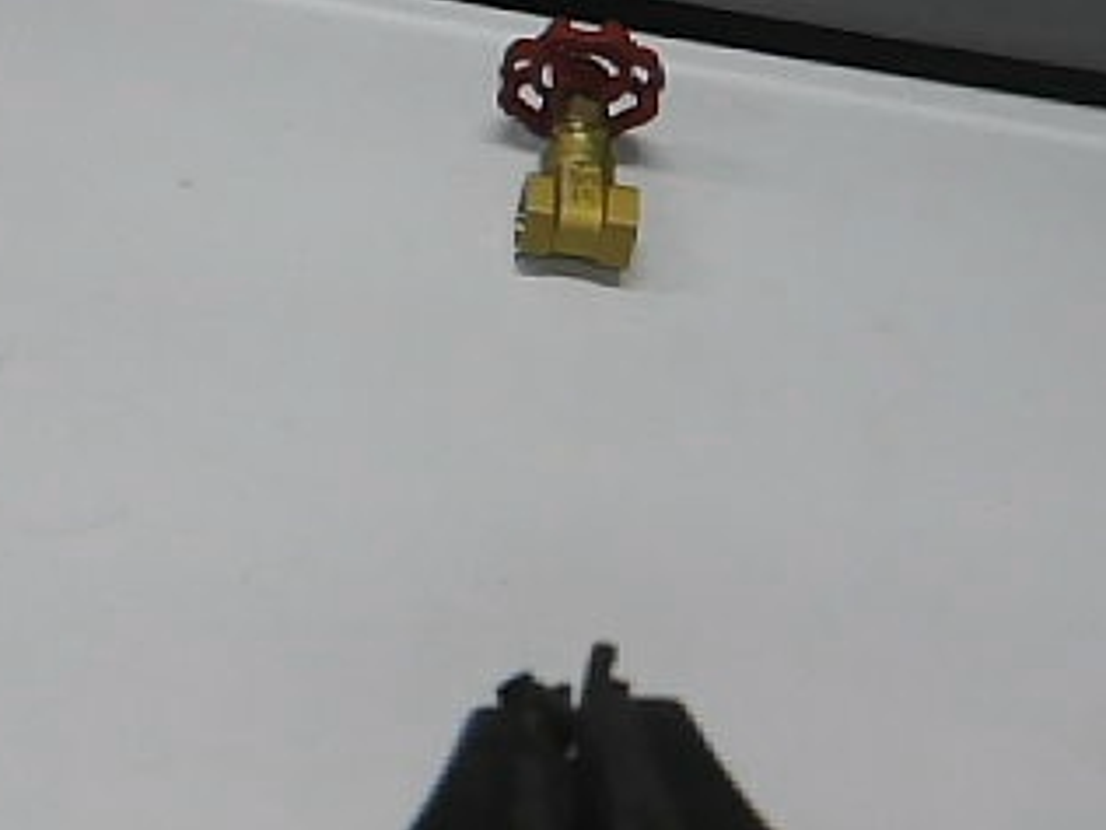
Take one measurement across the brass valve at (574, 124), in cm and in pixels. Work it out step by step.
Actual size ~ 7.3 cm
Edge pixels: (556, 257), (589, 25)
Size in pixels = sqrt((589 - 556)**2 + (257 - 25)**2) = 234 px
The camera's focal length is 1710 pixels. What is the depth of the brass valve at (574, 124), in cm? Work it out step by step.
Distance from the camera = focal length * actual size / size in pixels = 1710 * 7.3 / 234 = 53.3 cm
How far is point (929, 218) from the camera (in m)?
0.559
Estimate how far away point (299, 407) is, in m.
0.452
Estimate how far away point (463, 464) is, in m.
0.451
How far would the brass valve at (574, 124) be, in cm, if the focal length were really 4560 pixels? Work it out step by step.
Distance from the camera = focal length * actual size / size in pixels = 4560 * 7.3 / 234 = 142.3 cm
